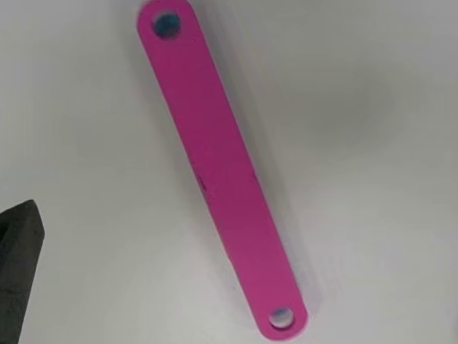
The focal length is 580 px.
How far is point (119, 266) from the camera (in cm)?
22.0
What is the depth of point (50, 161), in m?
0.206
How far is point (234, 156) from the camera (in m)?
0.201
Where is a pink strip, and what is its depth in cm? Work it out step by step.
Position in the image: (178, 53)
Endpoints: (196, 177), (249, 157)
Apparent size = sqrt((249 - 196)^2 + (177 - 157)^2) = 57 px
True size ≈ 2.0 cm
Distance from the camera = focal length * true size / apparent size = 580 * 2.0 / 57 = 20.4 cm
